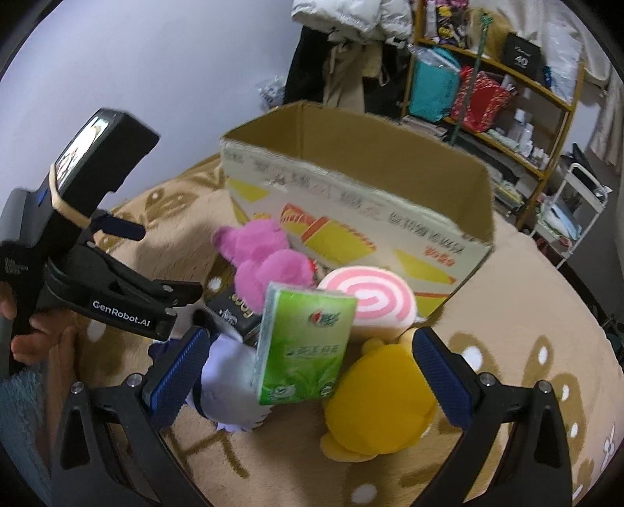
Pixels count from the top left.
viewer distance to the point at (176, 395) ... 67 millimeters
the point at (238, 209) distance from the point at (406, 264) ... 189 millimeters
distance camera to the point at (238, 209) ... 263 millimeters
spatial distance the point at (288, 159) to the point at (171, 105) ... 1057 millimeters
